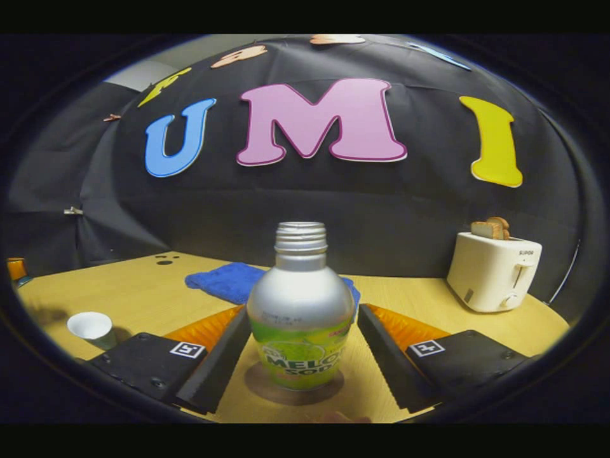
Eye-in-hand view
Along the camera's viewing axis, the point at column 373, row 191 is 0.400 meters out.
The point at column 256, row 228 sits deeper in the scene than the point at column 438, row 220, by 0.114 meters.
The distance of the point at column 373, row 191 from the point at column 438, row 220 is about 0.166 meters.
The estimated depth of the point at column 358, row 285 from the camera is 0.420 meters.
